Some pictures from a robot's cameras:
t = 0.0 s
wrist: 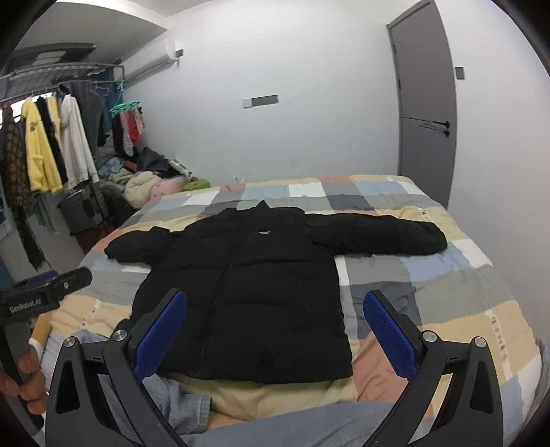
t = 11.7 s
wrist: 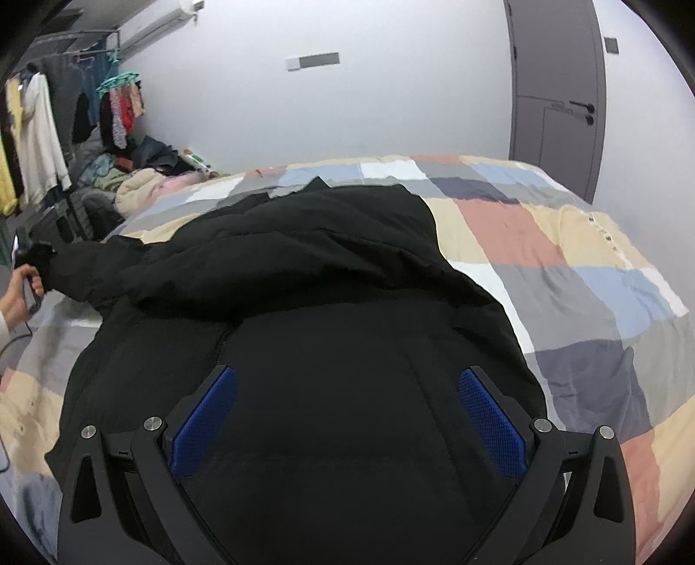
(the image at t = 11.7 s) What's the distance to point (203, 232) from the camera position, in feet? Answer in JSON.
{"answer_ft": 1.0}
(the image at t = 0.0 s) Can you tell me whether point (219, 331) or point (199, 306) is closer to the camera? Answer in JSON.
{"answer": "point (219, 331)"}
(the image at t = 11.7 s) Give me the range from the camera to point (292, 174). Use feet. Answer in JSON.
{"answer_ft": 2.3}
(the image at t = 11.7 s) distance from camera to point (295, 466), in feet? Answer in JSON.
{"answer_ft": 0.4}
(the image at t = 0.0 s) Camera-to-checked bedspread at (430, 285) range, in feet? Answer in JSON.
{"answer_ft": 1.5}
